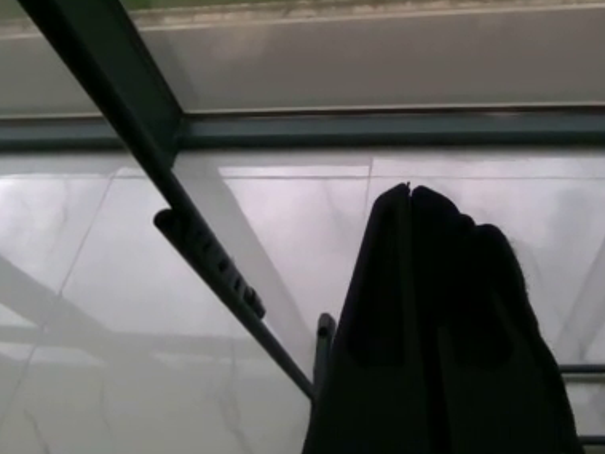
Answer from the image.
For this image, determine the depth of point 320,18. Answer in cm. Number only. 124.8
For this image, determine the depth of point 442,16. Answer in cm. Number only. 117.6
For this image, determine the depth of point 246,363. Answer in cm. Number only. 122.5
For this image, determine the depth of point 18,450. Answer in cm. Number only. 122.5
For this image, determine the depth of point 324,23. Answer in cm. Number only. 125.4
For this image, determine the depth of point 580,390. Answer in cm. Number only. 102.2
